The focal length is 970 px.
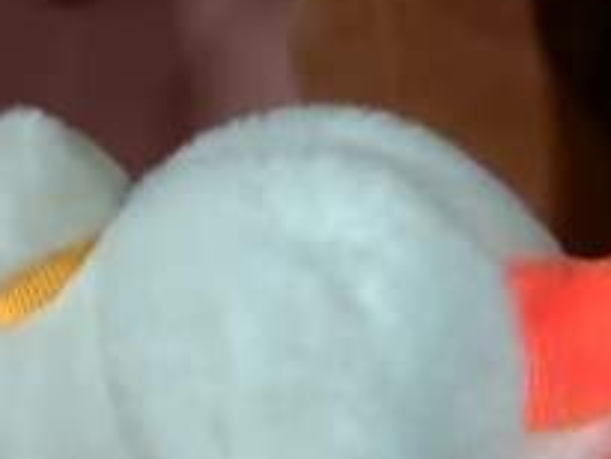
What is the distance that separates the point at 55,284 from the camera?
0.107m

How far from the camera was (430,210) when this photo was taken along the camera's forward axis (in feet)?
0.310

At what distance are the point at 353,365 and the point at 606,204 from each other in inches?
6.58

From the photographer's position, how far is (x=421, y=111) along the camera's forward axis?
220 mm

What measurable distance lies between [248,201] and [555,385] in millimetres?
35

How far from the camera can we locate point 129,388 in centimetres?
9.5

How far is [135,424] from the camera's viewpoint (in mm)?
94

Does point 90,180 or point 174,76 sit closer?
point 90,180

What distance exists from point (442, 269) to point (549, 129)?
0.143m

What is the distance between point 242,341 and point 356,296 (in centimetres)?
1.1

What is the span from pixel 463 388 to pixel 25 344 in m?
0.047

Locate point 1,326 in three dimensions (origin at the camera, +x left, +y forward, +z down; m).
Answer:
(0.034, 0.108, 0.011)

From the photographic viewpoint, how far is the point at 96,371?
10.0cm

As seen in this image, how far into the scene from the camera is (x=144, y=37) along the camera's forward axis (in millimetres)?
333

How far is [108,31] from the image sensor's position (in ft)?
1.108

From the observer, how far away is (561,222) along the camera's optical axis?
0.223 m

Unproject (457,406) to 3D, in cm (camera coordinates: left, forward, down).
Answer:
(-1.4, 9.0, 1.6)

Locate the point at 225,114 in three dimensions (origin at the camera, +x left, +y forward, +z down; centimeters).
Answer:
(2.6, 32.0, -3.8)
